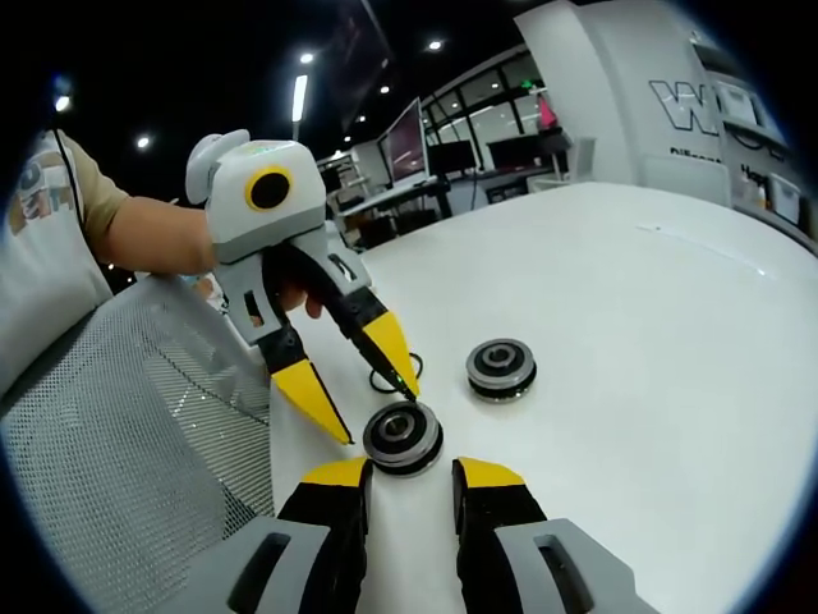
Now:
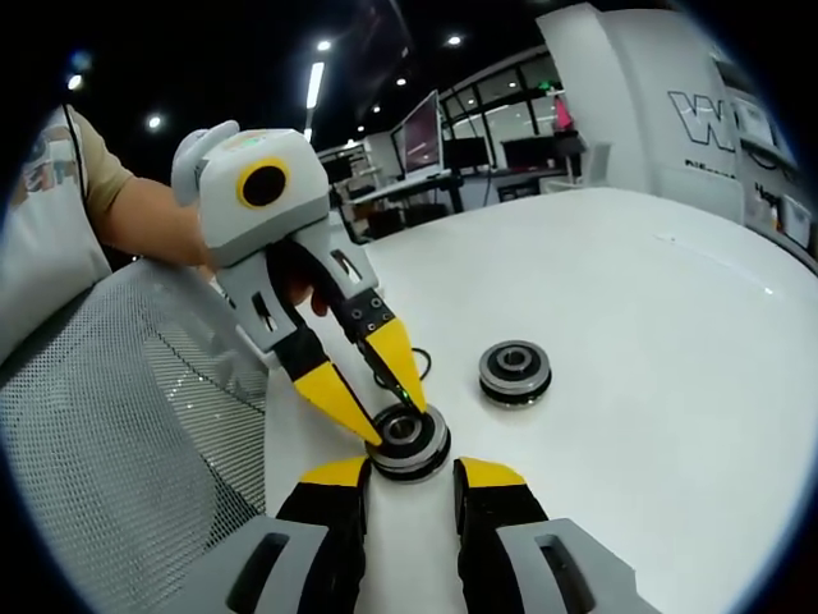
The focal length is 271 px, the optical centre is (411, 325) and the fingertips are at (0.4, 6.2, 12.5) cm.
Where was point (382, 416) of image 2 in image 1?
[379, 415]
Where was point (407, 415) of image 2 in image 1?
[401, 413]
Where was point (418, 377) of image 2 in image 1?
[414, 376]
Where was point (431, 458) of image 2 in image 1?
[424, 452]
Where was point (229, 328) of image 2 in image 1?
[230, 345]
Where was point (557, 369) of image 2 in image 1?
[543, 363]
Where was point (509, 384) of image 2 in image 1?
[495, 379]
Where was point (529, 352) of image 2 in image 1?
[513, 348]
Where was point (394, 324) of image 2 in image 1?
[389, 316]
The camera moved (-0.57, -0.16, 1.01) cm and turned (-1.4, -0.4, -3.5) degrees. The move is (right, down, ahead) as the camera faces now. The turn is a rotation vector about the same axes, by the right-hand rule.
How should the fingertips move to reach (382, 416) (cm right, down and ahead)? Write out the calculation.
In image 1: (379, 415)
Lens distortion: too large to triangulate
Depth by eye ≈ 13.6 cm
Right of the camera ≈ -1.5 cm
Down from the camera ≈ 4.8 cm
From the fingertips = (right, down, depth) − fingertips = (-1.5, 4.8, 13.6) − (0.4, 6.2, 12.5) = (-1.9, -1.4, 1.1) cm
Between the fingers? maybe
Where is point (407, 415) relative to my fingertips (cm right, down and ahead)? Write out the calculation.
In image 1: (401, 413)
Lens distortion: small
Corrected for the turn = (401, 413) rotated by (1.4, 0.4, 3.5) degrees = (398, 405)
Disparity in y = 405 − 415 = -10 px
Pixels from centre = 405 − 325 = 80 px
Depth = (focal length × move down − pixels from centre × move ahead) / disparity = (271 × (-0.16) − 80 × 1.01) / (-10) = (-43.36 − 80.8) / (-10) = -124.16 / (-10) = 12.4 cm
Right of the camera ≈ -0.2 cm
Down from the camera ≈ 4.3 cm
From the fingertips = (right, down, depth) − fingertips = (-0.2, 4.3, 12.4) − (0.4, 6.2, 12.5) = (-0.6, -1.9, -0.1) cm
Between the fingers? no
